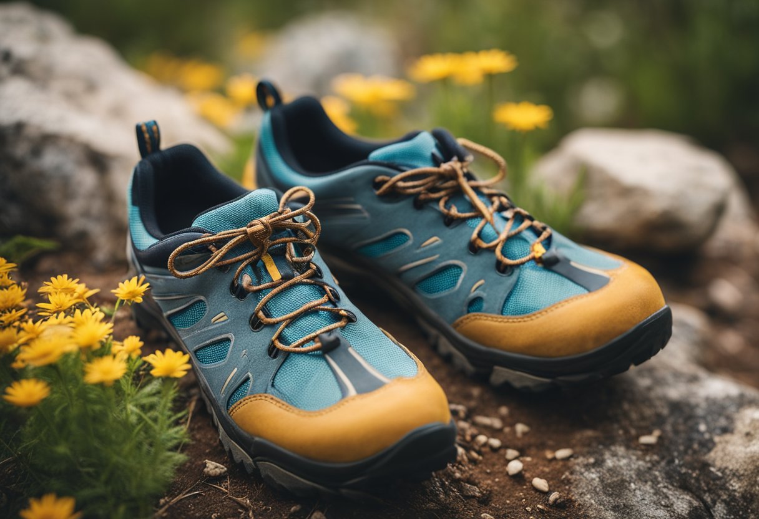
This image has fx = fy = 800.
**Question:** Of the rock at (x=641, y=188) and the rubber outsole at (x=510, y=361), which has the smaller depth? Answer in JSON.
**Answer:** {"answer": "rubber outsole"}

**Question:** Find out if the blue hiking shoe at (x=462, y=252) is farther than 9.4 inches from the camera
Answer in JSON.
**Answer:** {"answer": true}

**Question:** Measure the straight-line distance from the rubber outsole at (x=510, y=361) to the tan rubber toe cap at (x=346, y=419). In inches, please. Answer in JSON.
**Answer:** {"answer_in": 4.9}

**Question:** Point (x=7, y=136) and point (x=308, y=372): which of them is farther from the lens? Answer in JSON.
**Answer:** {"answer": "point (x=7, y=136)"}

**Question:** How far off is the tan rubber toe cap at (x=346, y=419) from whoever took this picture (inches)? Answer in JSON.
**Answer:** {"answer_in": 14.5}

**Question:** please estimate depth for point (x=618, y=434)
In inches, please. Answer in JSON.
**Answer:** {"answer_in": 18.2}

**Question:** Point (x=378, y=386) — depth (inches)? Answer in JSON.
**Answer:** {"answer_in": 14.9}

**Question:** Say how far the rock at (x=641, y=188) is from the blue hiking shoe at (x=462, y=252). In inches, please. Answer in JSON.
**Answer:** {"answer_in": 10.3}

